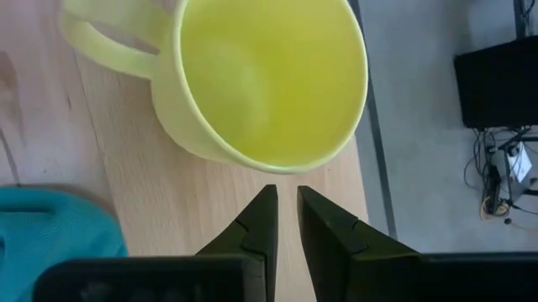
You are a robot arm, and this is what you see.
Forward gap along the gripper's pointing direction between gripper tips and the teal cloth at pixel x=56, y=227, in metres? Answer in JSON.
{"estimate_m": 0.09}
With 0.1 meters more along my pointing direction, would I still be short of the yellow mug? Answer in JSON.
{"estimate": false}
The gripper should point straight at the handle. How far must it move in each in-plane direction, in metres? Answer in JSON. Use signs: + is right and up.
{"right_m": -0.05, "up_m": 0.07}
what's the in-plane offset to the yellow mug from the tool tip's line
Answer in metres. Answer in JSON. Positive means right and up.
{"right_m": -0.02, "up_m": 0.04}
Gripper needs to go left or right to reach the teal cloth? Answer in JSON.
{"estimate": "left"}
